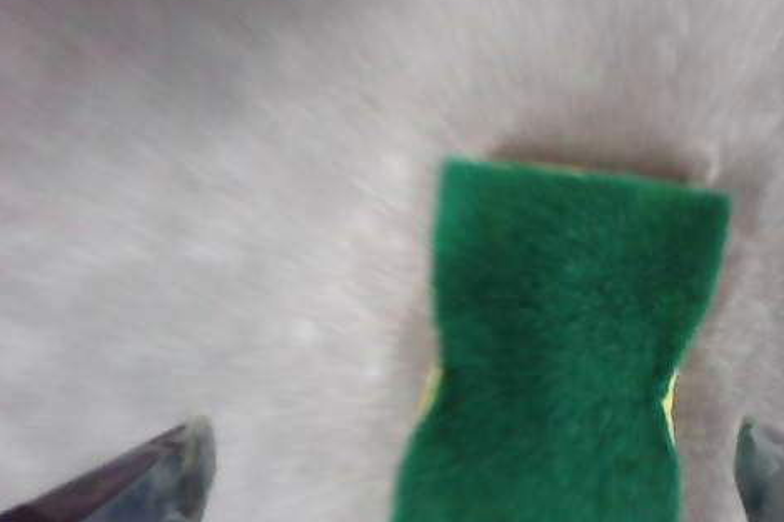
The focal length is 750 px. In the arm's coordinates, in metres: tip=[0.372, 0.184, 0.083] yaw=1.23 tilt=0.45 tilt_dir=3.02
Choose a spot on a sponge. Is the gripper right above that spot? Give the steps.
Sponge: at (557, 379)
Going straight down, the gripper lands at: (494, 417)
Gap right in the picture ≈ 0.015 m
Gap up in the picture ≈ 0.009 m
Picture right, in the arm's axes = (cos(yaw), sin(yaw)) = (cos(1.23), sin(1.23)) = (0.334, 0.942)
Picture up, in the arm's axes = (-sin(yaw), cos(yaw)) = (-0.942, 0.334)
Move = gap right · picture right + gap up · picture up = 0.015 · (0.334, 0.942) + 0.009 · (-0.942, 0.334) = (-0.003, 0.017) m
New position = tip + move = (0.372, 0.184) + (-0.003, 0.017) = (0.369, 0.201) m
Distance to move = √((-0.003)² + 0.017²) = 0.017 m
Lined up (within 0.02 m)? 0.017 < 0.02, so yes
